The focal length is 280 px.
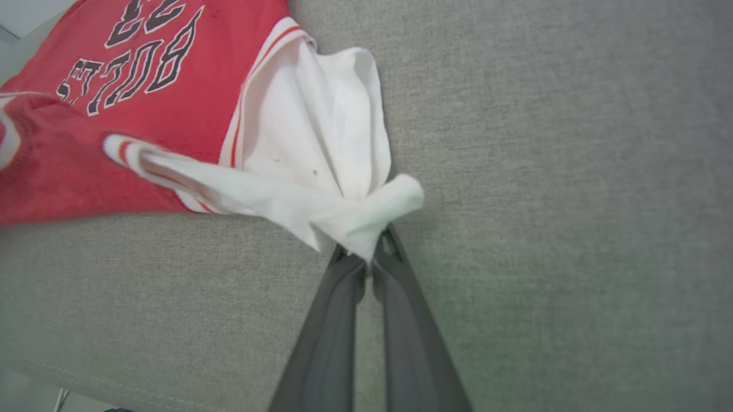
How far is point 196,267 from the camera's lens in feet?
0.437

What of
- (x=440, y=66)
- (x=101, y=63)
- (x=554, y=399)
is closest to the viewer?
(x=554, y=399)

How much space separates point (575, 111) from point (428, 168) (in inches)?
2.41

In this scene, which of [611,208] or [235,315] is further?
[235,315]

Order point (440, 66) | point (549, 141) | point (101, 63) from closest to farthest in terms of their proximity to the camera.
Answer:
1. point (549, 141)
2. point (440, 66)
3. point (101, 63)

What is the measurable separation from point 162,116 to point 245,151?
0.072m

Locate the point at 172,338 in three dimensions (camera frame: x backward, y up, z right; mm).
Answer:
(-129, -65, -92)

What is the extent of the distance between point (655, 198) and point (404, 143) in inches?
3.63

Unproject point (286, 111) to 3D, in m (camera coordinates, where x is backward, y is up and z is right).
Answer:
(-0.126, 0.041, -0.036)

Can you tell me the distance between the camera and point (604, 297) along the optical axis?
9.1 centimetres

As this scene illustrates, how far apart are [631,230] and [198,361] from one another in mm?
181

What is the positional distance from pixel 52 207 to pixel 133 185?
0.074m

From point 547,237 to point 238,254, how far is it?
128 millimetres

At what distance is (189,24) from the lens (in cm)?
18.2

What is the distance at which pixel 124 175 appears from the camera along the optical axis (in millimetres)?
149

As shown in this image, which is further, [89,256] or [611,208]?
[89,256]

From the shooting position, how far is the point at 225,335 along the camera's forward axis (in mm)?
122

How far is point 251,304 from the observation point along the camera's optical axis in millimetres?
122

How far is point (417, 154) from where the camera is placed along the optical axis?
0.389 ft

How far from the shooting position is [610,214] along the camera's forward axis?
0.096 meters

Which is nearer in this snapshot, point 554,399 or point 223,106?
point 554,399

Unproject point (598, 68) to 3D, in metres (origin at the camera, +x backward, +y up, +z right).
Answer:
(-0.111, 0.055, 0.095)

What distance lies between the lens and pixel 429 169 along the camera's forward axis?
116mm
